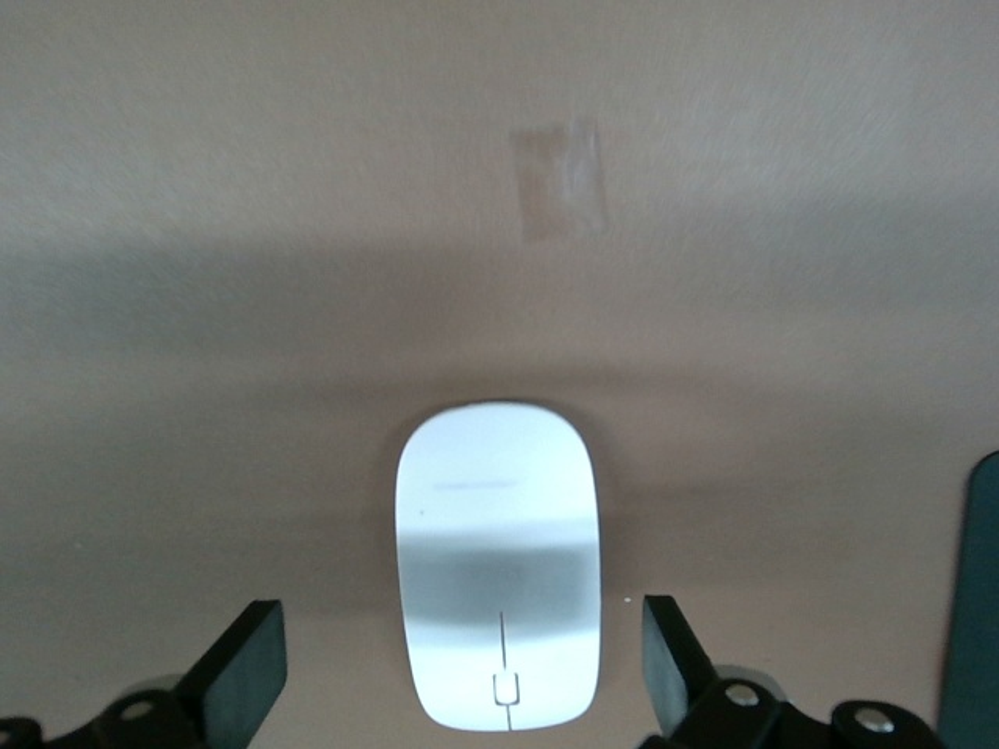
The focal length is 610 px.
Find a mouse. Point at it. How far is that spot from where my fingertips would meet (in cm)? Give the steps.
Where the fingertips would meet: at (466, 609), depth ≈ 16.4 cm
Mouse: at (497, 529), depth ≈ 17.4 cm
Forward = object depth - fingertip depth = 17.4 - 16.4 = 1.0 cm
Right of the fingertips ≈ 0.8 cm
Down from the fingertips ≈ -1.9 cm
Distance = √(forward² + right² + down²) = √(1.0² + 0.8² + (-1.9)²) = 2.3 cm
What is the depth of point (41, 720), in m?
0.204
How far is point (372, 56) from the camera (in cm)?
15.5
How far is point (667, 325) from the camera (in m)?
0.175
